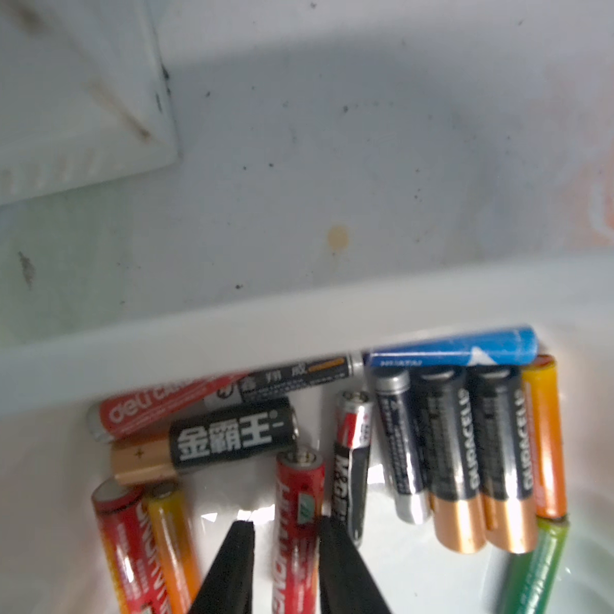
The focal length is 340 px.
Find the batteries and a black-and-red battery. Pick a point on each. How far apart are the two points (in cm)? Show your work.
Batteries: pixel (449, 452), depth ≈ 8.7 cm
Black-and-red battery: pixel (353, 467), depth ≈ 9.2 cm
Gap across the image ≈ 2.4 cm
Depth gap = 9.2 − 8.7 = 0.5 cm
Straight-line distance = √(gap across the image² + depth gap²) = √(2.4² + 0.5²) = 2.5 cm
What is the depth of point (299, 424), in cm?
9.6
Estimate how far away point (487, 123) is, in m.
0.086
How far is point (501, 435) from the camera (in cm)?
8.6
